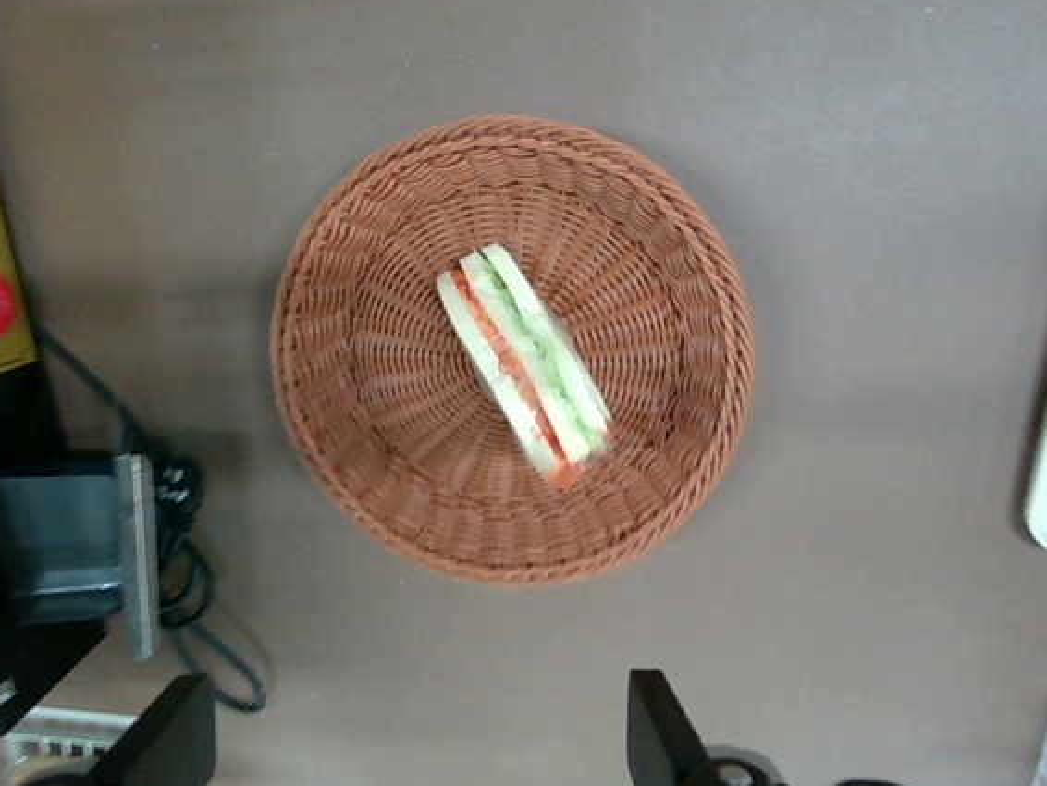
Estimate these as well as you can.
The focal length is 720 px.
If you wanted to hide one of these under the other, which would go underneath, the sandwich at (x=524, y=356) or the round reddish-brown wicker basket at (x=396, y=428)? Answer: The sandwich.
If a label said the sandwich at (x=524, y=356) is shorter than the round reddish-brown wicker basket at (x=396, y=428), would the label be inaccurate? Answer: No.
